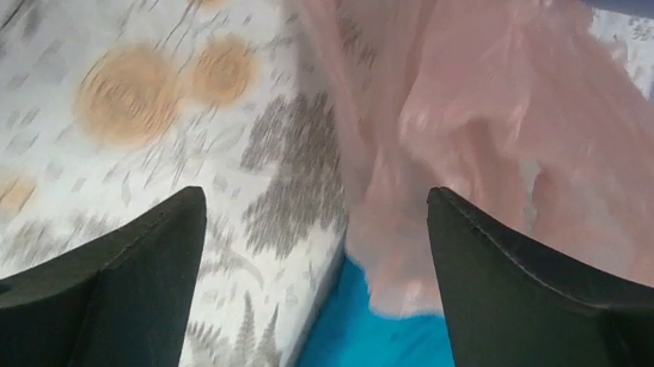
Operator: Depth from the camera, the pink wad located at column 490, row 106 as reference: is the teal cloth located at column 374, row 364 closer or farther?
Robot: Farther
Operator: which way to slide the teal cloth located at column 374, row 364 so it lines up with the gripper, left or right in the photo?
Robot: Left
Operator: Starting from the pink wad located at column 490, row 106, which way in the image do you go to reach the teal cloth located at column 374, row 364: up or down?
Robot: Down
